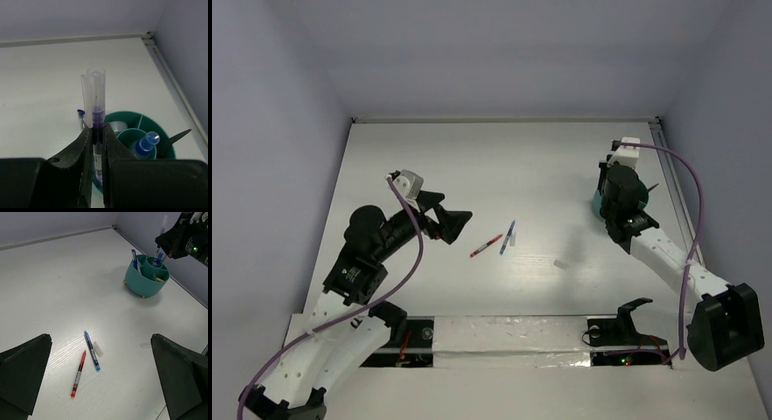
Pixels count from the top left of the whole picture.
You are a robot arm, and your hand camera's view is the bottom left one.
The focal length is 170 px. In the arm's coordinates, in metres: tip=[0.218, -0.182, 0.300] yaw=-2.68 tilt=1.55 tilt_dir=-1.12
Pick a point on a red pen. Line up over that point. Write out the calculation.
Red pen: pixel (79, 373)
Spot straight below the gripper: (68, 403)
Gap right in the picture ≈ 0.016 m
Gap up in the picture ≈ 0.067 m
Picture right, in the arm's axes = (cos(yaw), sin(yaw)) = (cos(-2.68), sin(-2.68)) = (-0.895, -0.445)
Picture up, in the arm's axes = (-sin(yaw), cos(yaw)) = (0.445, -0.895)
Move = gap right × picture right + gap up × picture up = 0.016 × (-0.895, -0.445) + 0.067 × (0.445, -0.895) = (0.015, -0.067) m
New position = tip + move = (0.218, -0.182) + (0.015, -0.067) = (0.233, -0.249) m
Length of the move = √(0.015² + (-0.067)²) = 0.069 m
Lined up already (within 0.02 m)? 0.069 ≥ 0.02, so no
